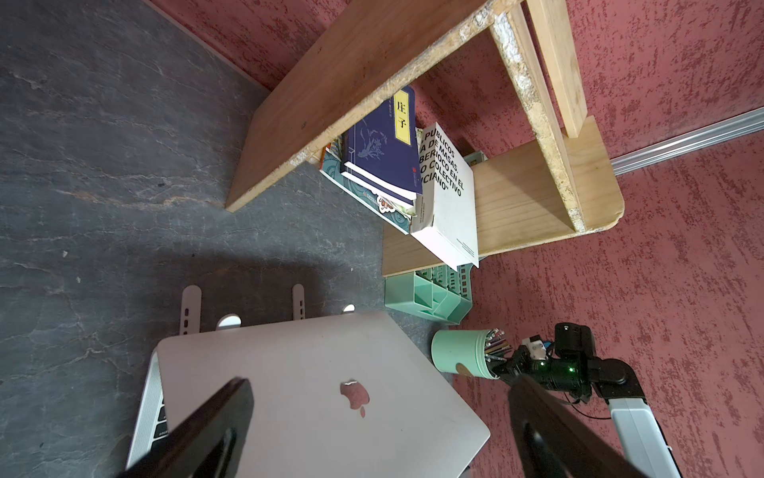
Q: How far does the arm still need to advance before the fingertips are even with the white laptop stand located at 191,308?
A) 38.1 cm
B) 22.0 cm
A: B
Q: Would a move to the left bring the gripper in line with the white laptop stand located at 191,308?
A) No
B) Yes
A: B
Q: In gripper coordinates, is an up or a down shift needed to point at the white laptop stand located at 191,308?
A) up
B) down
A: B
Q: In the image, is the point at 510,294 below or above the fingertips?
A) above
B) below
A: A
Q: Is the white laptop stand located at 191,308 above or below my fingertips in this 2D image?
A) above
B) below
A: A
